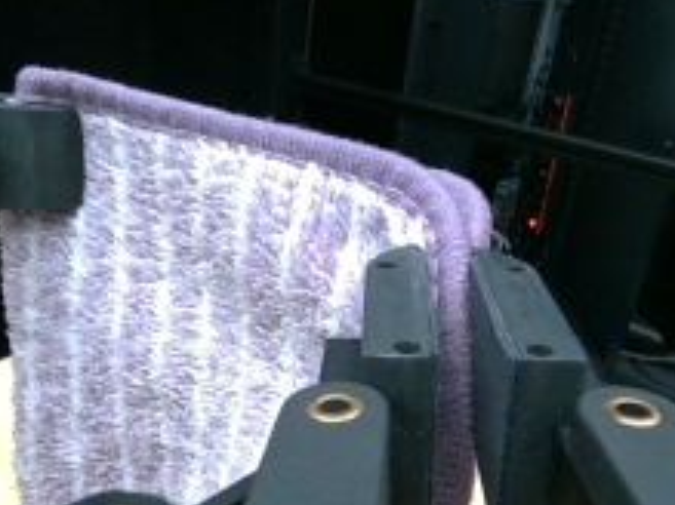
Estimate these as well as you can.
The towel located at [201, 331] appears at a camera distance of 6.4in.
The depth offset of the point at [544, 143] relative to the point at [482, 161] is -28.9in.
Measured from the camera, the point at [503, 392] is 3.0in away.
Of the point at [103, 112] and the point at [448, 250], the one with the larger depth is the point at [103, 112].
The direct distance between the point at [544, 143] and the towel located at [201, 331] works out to 41.2in.
